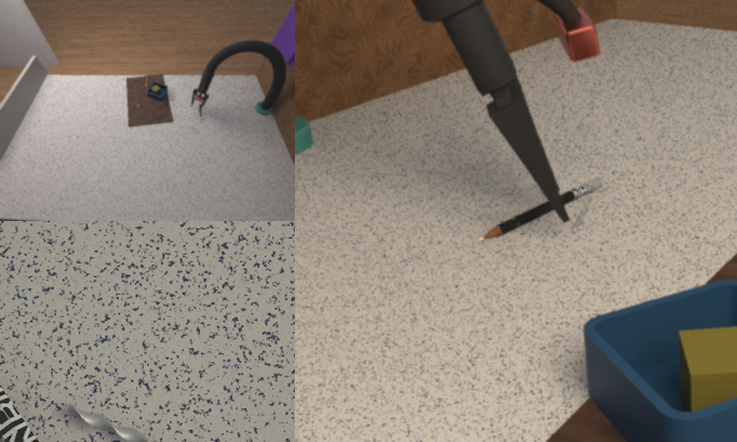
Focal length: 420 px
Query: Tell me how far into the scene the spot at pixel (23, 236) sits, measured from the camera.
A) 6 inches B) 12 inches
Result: A) 6 inches
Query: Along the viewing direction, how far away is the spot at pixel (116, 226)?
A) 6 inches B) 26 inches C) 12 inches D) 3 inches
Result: A) 6 inches
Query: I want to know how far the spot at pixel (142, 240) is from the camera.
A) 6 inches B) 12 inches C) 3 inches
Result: A) 6 inches
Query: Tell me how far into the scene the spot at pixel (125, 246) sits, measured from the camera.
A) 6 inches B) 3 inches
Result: A) 6 inches
